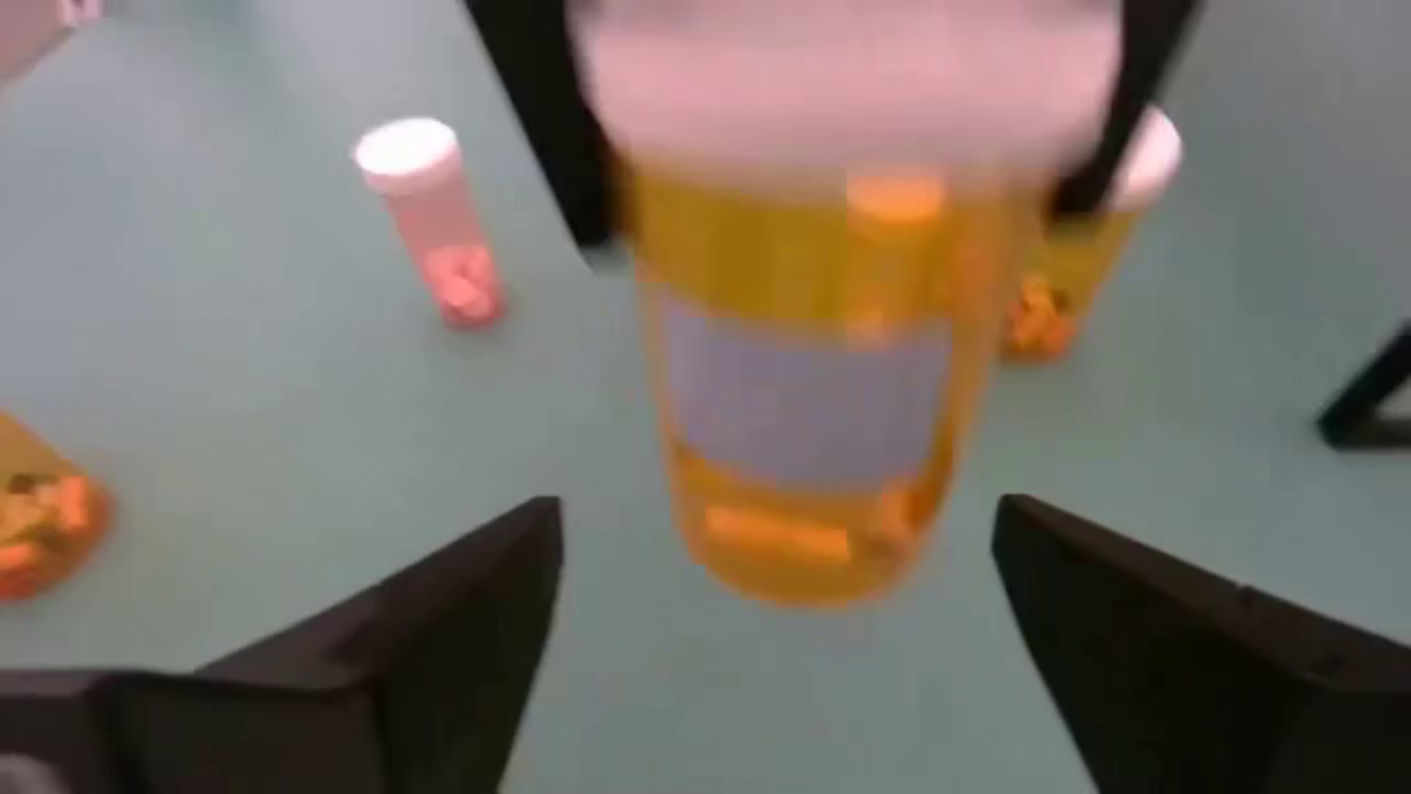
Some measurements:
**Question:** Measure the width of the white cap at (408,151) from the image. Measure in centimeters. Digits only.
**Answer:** 2.6

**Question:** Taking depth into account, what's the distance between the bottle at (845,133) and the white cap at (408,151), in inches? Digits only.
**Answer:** 6.5

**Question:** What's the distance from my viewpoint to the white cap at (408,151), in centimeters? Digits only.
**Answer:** 19.2

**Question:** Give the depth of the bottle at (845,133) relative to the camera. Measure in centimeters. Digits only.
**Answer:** 6.2

